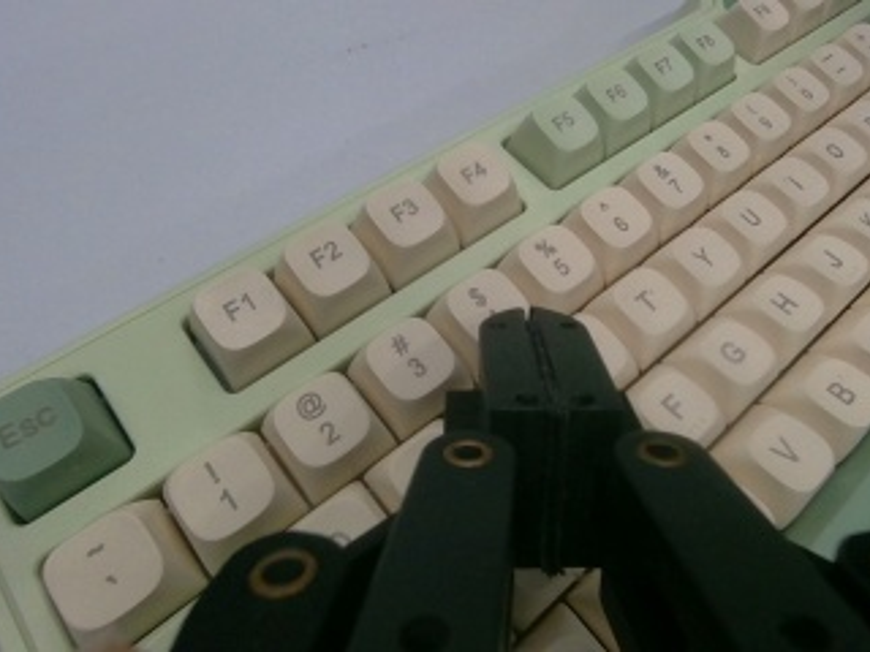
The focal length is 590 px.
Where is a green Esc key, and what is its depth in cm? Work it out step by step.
Position in the image: (50, 441)
Edges: (15, 390), (77, 489)
Apparent size = sqrt((77 - 15)^2 + (489 - 390)^2) = 117 px
Actual size: about 1.9 cm
Distance from the camera = focal length * actual size / apparent size = 590 * 1.9 / 117 = 9.6 cm
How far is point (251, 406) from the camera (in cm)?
10.9
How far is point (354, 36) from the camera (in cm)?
22.3
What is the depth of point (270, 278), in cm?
12.1
